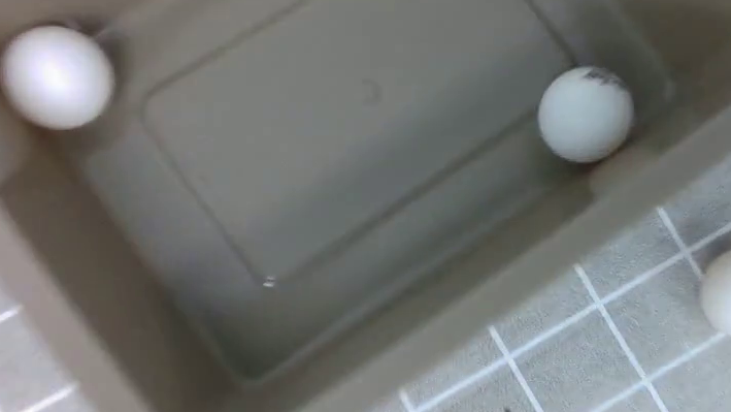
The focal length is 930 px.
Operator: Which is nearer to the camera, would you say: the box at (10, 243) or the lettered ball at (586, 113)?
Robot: box
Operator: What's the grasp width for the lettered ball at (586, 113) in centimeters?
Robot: 4.3
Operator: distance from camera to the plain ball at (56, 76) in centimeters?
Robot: 36.0
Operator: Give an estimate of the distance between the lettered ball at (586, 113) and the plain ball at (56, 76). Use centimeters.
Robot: 21.3
